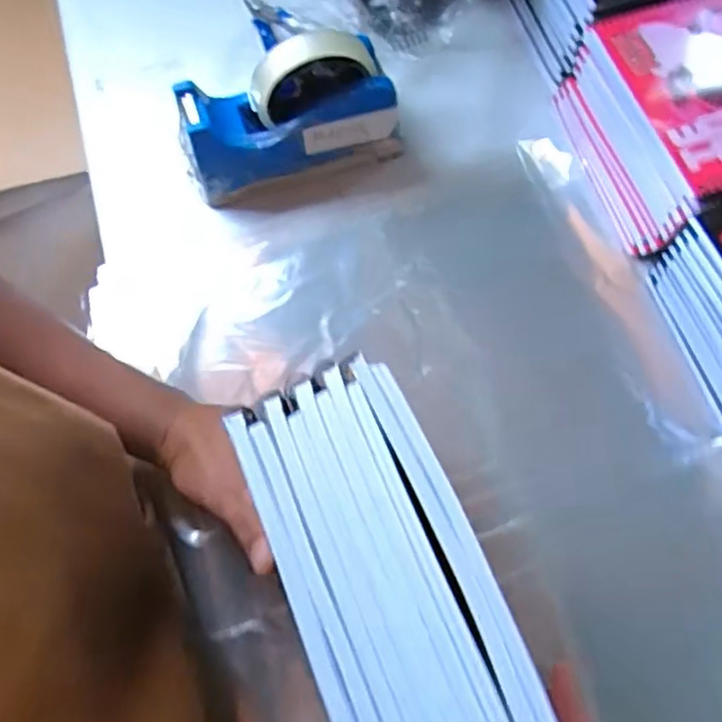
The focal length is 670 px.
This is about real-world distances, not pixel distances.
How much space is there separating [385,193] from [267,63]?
5.44 inches

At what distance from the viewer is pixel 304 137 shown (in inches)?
18.61

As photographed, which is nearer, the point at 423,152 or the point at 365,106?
the point at 365,106

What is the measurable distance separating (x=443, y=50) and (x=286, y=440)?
42.3 centimetres

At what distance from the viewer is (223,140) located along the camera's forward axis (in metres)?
0.458

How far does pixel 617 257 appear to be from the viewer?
0.490 meters

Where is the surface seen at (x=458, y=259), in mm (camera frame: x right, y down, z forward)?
(74, -80, 498)

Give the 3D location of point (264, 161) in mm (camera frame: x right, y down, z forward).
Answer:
(-70, -150, 484)

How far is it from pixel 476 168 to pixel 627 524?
287mm

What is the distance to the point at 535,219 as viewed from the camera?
49.5cm

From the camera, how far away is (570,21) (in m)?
0.484

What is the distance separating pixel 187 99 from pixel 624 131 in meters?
0.316

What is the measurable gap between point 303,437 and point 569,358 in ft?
0.869

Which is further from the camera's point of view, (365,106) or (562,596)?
(562,596)

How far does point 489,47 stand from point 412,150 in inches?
5.16

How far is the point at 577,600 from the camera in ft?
1.685

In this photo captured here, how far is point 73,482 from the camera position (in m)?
0.294

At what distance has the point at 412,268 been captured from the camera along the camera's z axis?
0.499m

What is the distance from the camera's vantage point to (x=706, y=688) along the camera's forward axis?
0.475 meters

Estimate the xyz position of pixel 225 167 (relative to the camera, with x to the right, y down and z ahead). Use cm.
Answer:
(-9.7, -14.3, 47.6)
